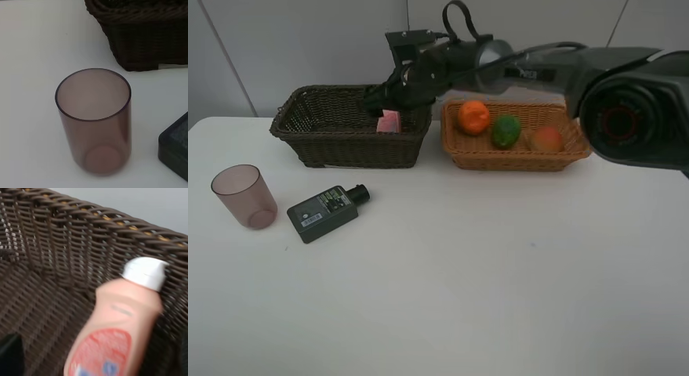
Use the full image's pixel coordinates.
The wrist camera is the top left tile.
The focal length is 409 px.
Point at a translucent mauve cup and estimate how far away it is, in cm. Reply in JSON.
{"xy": [94, 125], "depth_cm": 36.2}
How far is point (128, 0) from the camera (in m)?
0.579
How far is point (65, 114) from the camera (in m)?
0.361
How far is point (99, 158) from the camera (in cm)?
40.8
